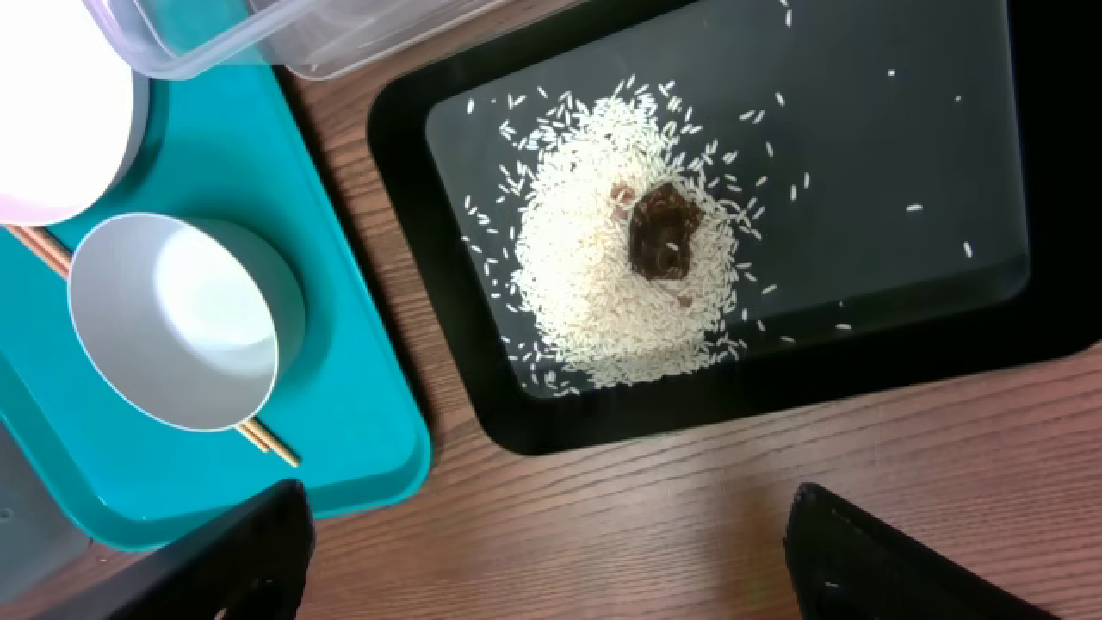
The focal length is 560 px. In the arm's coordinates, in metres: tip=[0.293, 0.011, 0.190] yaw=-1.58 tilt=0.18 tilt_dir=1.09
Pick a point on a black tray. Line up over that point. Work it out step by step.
Black tray: at (1004, 316)
Going straight down, the gripper lands at: (612, 250)
Gap right in the image: about 0.176 m
Gap up in the image: about -0.021 m
Image right, in the arm's axes = (cos(yaw), sin(yaw)) = (cos(-1.58), sin(-1.58)) = (-0.009, -1.000)
Image up, in the arm's axes = (-sin(yaw), cos(yaw)) = (1.000, -0.009)
Move = gap right * image right + gap up * image up = 0.176 * (-0.009, -1.000) + (-0.021) * (1.000, -0.009) = (-0.023, -0.176) m
Goal = tip + move = (0.293, 0.011) + (-0.023, -0.176) = (0.270, -0.165) m
Length of the move = sqrt((-0.023)^2 + (-0.176)^2) = 0.177 m
Lined up to begin with (within 0.02 m)? 0.177 >= 0.02, so no
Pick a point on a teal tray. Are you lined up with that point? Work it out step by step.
Teal tray: at (140, 476)
Going straight down, the gripper lands at: (612, 250)
Gap right in the image: about -0.328 m
Gap up in the image: about -0.184 m
Image right, in the arm's axes = (cos(yaw), sin(yaw)) = (cos(-1.58), sin(-1.58)) = (-0.009, -1.000)
Image up, in the arm's axes = (-sin(yaw), cos(yaw)) = (1.000, -0.009)
Move = gap right * image right + gap up * image up = -0.328 * (-0.009, -1.000) + (-0.184) * (1.000, -0.009) = (-0.181, 0.330) m
Goal = tip + move = (0.293, 0.011) + (-0.181, 0.330) = (0.112, 0.341) m
Length of the move = sqrt((-0.181)^2 + 0.330^2) = 0.376 m
Lined up (within 0.02 m)? 0.376 >= 0.02, so no
